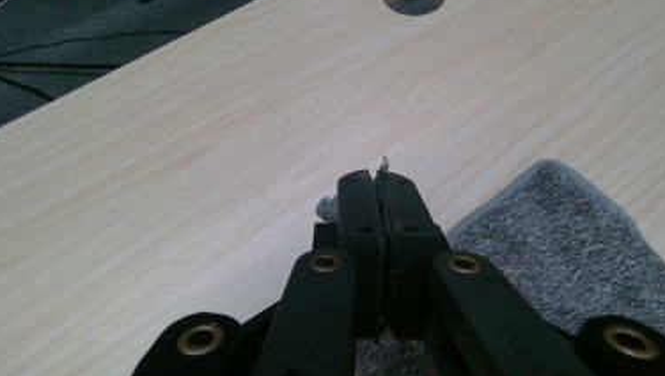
### Can you tell if the spot at (300, 164) is closer to the camera than the little grey fabric at (383, 353)?
No.

### Report the depth value at the spot at (220, 217). A rough figure will do.
23 centimetres.

### What distance separates the spot at (45, 78) from the camera? A rough figure will do.
127 centimetres.

### Work out which of the spot at (625, 178) and the spot at (11, 39) is closer to the camera.
The spot at (625, 178).

### What distance separates the spot at (137, 185) from the little grey fabric at (383, 353)? A rough figure will do.
18 centimetres.

### How far back from the lens is the spot at (0, 231)? A rough figure will do.
24 centimetres.

### how far away is the spot at (137, 185) from the camera in this shot
A rough figure will do.
25 centimetres.

